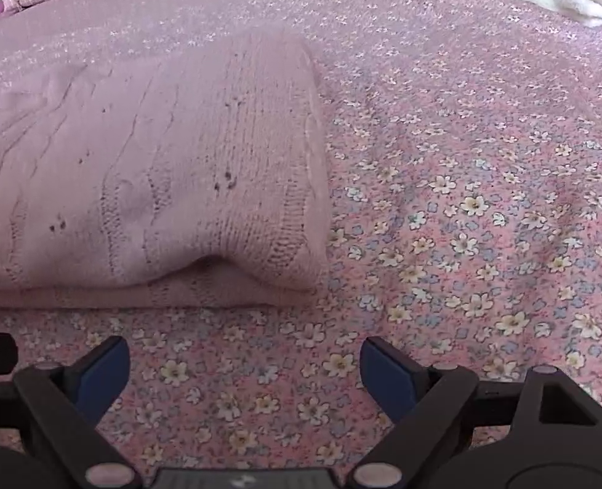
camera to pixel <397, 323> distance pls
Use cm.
16.7

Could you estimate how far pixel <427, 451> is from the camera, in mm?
64

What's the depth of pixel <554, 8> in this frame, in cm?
42.1

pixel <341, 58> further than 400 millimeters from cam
no

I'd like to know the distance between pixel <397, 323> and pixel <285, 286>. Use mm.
44

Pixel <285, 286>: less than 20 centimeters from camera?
yes

